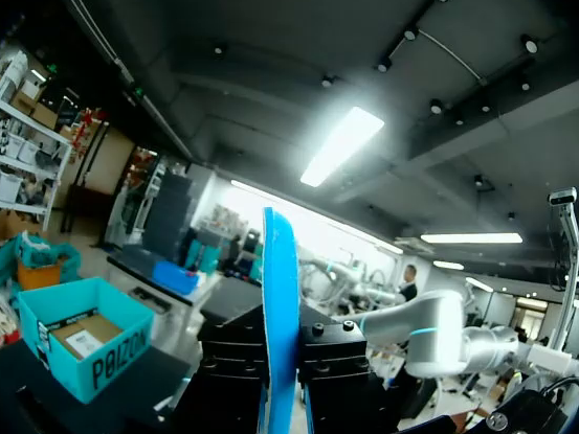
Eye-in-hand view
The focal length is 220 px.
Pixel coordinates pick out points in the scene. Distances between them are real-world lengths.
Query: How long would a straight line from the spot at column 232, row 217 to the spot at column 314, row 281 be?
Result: 2.57 m
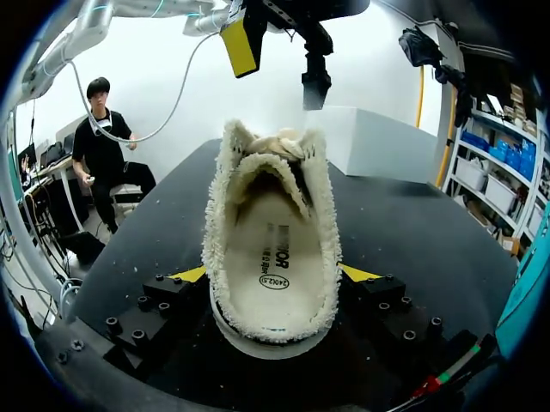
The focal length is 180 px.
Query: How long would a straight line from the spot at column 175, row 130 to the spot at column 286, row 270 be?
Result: 1.58 m
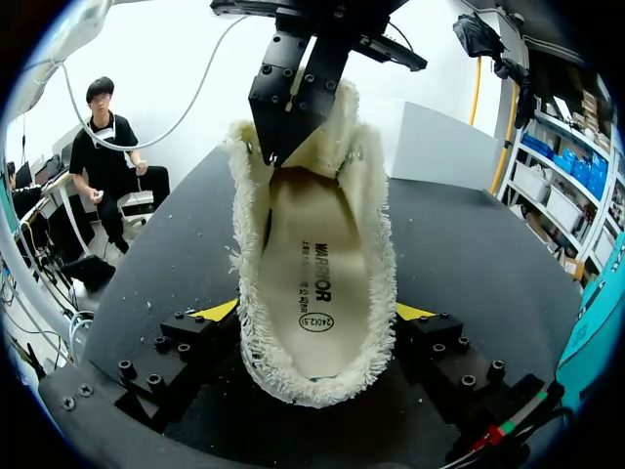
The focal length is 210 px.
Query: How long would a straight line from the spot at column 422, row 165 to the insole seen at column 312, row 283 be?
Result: 0.33 m
